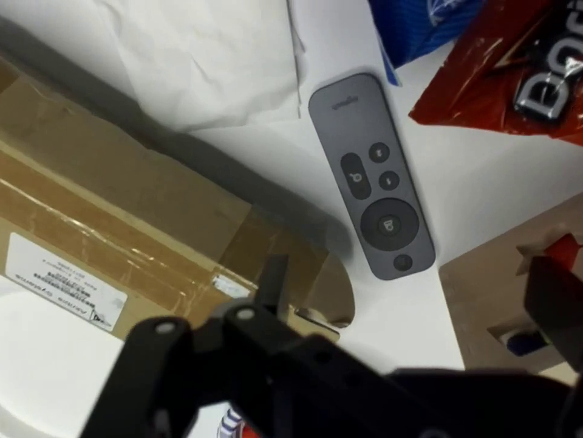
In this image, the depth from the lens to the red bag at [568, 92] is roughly 186 mm.
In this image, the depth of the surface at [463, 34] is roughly 191 mm.
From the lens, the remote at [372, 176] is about 285 mm away.
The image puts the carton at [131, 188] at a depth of 243 mm.
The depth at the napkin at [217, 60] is 271 mm.
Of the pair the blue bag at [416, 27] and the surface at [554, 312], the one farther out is the blue bag at [416, 27].
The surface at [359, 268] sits 319 mm from the camera.
